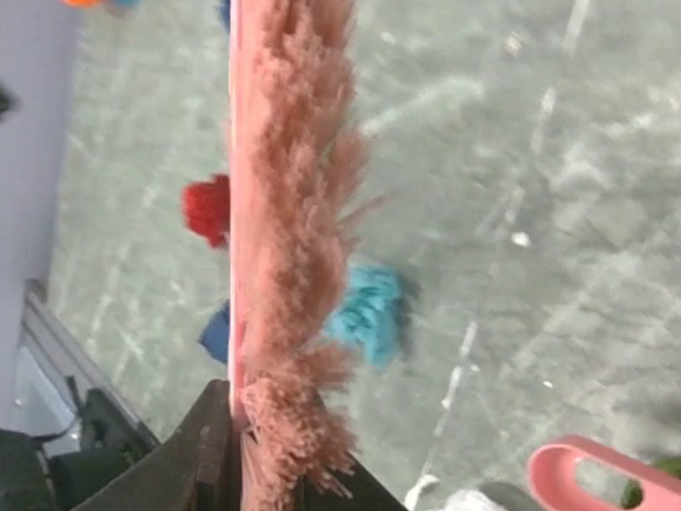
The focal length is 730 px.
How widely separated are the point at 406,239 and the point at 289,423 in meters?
0.265

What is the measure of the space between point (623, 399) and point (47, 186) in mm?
626

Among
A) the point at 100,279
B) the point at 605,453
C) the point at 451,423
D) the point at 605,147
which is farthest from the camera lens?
the point at 100,279

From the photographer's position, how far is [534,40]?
308 millimetres

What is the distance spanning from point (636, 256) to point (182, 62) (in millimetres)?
360

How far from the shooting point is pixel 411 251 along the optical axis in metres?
0.356

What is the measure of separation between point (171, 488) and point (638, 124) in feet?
0.791

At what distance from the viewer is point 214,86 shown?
0.490m

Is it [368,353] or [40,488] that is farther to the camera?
[40,488]

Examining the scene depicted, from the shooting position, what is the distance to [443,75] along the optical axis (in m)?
0.343

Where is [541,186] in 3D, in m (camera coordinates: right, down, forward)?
(0.081, -0.028, 0.304)

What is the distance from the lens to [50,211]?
747 millimetres

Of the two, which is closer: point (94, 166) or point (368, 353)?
point (368, 353)

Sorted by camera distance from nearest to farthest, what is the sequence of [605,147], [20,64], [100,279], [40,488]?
[605,147] → [40,488] → [100,279] → [20,64]

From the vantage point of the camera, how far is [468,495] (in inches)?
12.42

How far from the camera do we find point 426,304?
34.9 cm

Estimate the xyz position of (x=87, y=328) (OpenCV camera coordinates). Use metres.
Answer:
(-0.233, 0.067, 0.650)

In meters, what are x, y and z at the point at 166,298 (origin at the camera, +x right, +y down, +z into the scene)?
(-0.132, 0.032, 0.539)

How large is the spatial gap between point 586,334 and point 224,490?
0.743 feet

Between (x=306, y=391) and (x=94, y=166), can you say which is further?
(x=94, y=166)

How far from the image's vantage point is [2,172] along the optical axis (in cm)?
69.7

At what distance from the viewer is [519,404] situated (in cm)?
30.9

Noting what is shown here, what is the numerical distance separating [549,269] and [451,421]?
0.086m
